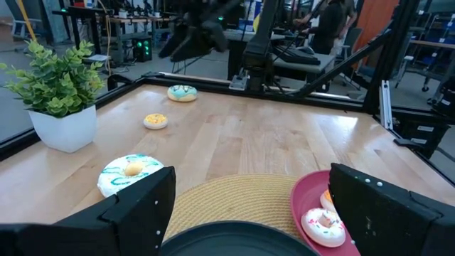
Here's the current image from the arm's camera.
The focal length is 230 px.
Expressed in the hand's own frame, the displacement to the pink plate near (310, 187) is 11cm right, 14cm down and 20cm forward.
